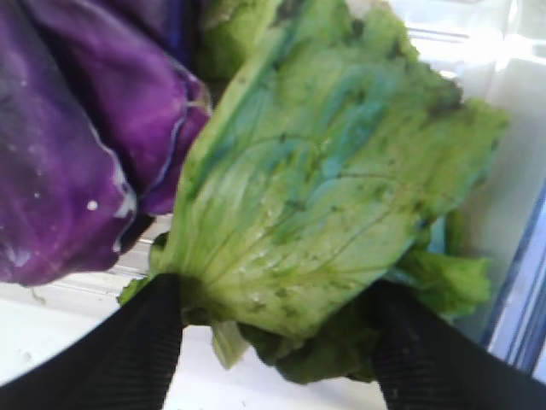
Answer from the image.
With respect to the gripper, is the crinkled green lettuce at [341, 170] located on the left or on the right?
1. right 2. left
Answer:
1
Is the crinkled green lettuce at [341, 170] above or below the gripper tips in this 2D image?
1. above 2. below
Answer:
1
